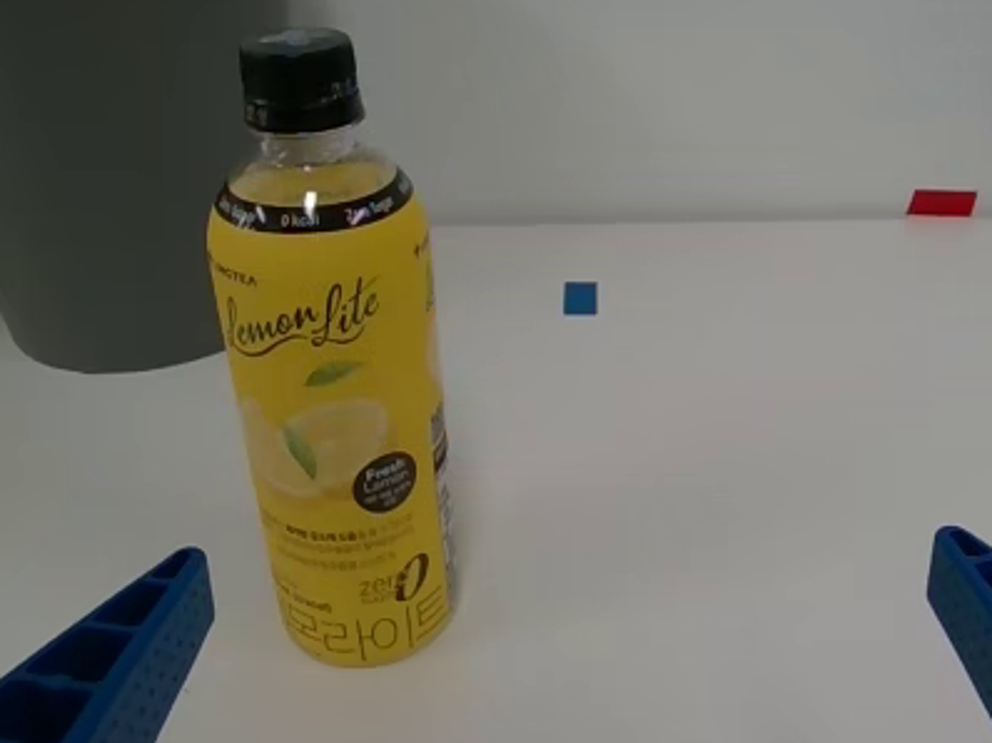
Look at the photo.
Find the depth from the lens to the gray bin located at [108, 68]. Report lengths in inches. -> 16.3 in
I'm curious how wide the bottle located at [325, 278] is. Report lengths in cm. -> 6.0 cm
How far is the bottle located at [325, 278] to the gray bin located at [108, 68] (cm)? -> 22.1 cm
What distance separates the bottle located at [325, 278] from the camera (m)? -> 0.259 m
